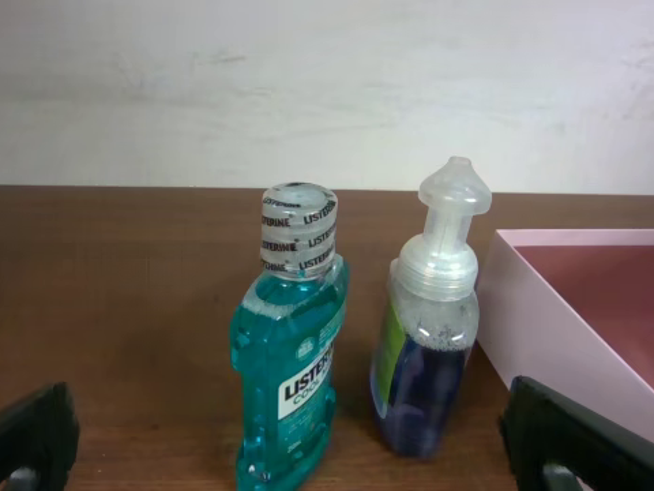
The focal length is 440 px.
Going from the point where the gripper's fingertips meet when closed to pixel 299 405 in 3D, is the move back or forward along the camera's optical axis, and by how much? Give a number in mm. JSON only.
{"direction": "forward", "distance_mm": 113}

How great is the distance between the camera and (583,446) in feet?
0.240

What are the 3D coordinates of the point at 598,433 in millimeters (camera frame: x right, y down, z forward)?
(42, 29, 71)

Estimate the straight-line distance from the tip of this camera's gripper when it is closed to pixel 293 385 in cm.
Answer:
10.4

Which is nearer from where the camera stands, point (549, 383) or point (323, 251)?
point (323, 251)

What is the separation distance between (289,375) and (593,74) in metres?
0.621

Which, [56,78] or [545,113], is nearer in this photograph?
[56,78]

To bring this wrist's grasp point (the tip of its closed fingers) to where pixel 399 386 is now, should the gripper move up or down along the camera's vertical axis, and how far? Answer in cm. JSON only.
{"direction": "down", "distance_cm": 4.7}

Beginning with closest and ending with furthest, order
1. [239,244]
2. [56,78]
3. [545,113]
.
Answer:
[239,244], [56,78], [545,113]

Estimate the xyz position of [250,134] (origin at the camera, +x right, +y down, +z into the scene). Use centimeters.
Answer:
(-10.4, -14.9, 58.8)

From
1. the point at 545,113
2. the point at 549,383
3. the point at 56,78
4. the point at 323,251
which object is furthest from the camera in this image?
the point at 545,113

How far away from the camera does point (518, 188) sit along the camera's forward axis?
2.219 feet

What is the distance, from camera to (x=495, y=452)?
0.288 m

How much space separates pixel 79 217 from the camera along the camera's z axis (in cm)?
51.0

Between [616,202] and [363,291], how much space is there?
46.8 centimetres

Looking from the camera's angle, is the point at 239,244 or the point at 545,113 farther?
the point at 545,113

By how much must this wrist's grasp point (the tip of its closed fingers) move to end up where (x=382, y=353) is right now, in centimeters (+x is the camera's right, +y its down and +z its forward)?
(4.1, 3.2, 17.8)

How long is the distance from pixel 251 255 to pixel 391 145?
0.272m

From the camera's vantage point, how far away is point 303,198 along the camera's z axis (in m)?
0.177

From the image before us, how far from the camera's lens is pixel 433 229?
232 mm

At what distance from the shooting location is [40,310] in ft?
1.187

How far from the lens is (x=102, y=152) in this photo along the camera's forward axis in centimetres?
57.3

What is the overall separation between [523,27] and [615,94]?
169 mm

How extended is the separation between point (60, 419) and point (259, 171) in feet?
1.799

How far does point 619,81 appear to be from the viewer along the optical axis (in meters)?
0.614

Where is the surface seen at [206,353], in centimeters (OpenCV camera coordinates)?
(-9.4, 8.4, 33.6)

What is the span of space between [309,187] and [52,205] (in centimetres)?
48.4
